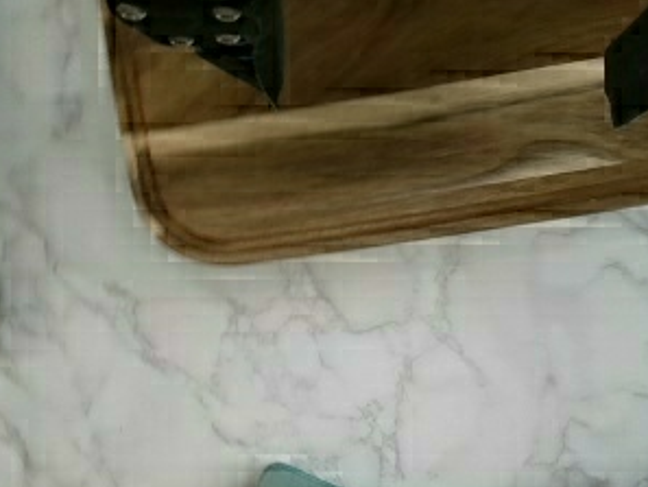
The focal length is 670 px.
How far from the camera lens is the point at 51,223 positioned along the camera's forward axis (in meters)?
0.421

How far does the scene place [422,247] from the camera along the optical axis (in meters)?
0.412

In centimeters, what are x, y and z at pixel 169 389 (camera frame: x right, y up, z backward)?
(-9.5, -9.0, -41.4)

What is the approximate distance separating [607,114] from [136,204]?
289 millimetres

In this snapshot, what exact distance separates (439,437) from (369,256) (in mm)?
117

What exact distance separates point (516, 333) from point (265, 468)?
17.3cm

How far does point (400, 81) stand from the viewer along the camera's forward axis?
1.323ft

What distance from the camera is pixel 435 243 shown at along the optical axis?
0.412 m

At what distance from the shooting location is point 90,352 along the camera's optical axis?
41.6 centimetres

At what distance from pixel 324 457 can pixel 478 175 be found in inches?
7.61

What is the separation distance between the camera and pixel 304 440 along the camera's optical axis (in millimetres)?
411

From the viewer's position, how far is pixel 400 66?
404 millimetres

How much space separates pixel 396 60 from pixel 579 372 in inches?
8.55

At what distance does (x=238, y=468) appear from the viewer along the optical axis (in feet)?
1.349

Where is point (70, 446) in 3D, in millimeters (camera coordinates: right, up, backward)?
(-156, -125, -414)

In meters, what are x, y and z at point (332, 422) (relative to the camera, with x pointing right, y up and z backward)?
(0.005, -0.109, -0.411)

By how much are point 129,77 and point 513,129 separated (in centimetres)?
23.4

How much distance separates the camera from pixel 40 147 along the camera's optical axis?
1.388 feet
